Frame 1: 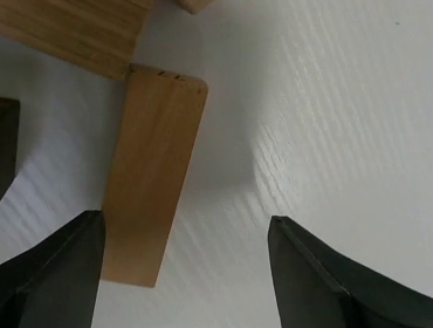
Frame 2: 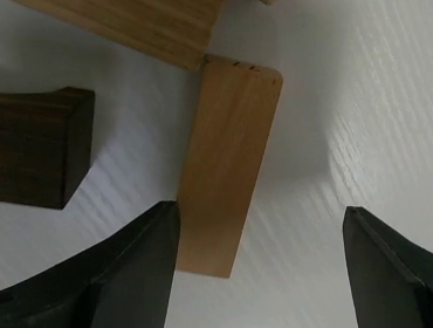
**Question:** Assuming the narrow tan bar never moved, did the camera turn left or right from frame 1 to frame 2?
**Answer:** left

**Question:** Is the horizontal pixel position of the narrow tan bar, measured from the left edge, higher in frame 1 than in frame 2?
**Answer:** no

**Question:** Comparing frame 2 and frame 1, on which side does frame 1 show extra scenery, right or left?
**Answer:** right

